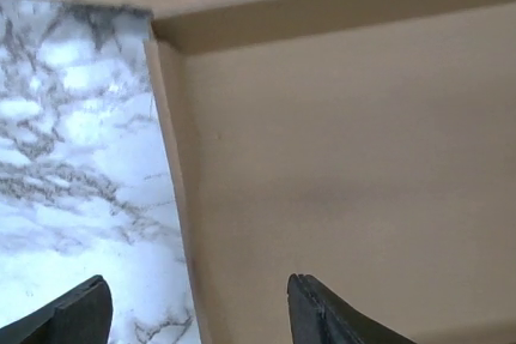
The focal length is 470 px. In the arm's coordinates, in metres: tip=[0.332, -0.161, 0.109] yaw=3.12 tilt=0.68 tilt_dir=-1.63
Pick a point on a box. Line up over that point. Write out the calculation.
Box: pixel (378, 101)
Spot straight below the gripper: (200, 255)
Gap right in the picture ≈ 0.088 m
Gap up in the picture ≈ 0.063 m
Picture right, in the arm's axes = (cos(yaw), sin(yaw)) = (cos(3.12), sin(3.12)) = (-1.000, 0.022)
Picture up, in the arm's axes = (-sin(yaw), cos(yaw)) = (-0.022, -1.000)
Move = gap right × picture right + gap up × picture up = 0.088 × (-1.000, 0.022) + 0.063 × (-0.022, -1.000) = (-0.089, -0.061) m
New position = tip + move = (0.332, -0.161) + (-0.089, -0.061) = (0.243, -0.222) m
Length of the move = √((-0.089)² + (-0.061)²) = 0.108 m
Lined up to begin with (within 0.02 m)? 0.108 ≥ 0.02, so no
